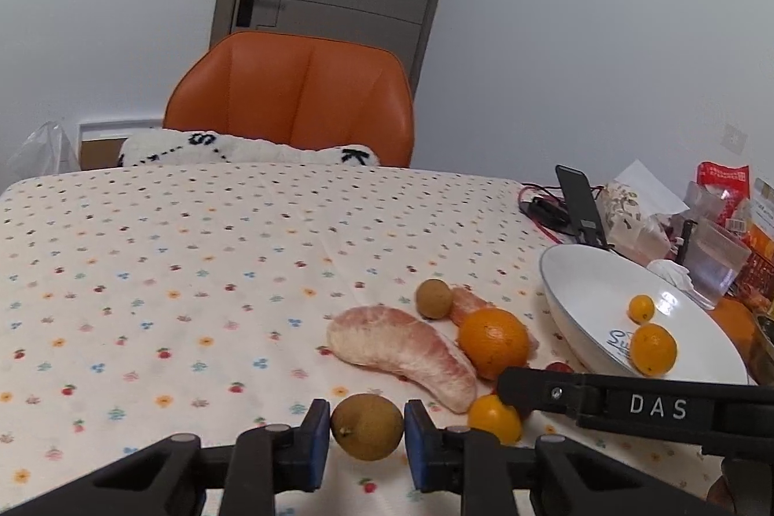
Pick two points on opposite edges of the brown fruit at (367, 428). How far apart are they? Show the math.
Actual span ≈ 2.4 cm
Edge pixels: (367, 393), (367, 461)
Span in pixels = 461 - 393 = 68 px
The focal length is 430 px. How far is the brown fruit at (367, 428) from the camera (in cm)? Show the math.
Distance from the camera = focal length · actual span / span in pixels = 430 · 2.4 / 68 = 15.2 cm
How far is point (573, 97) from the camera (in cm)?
101.2
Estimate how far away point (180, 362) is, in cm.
20.8
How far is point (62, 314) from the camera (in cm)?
21.2
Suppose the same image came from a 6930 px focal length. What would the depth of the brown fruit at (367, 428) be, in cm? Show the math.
Distance from the camera = focal length · actual span / span in pixels = 6930 · 2.4 / 68 = 244.6 cm
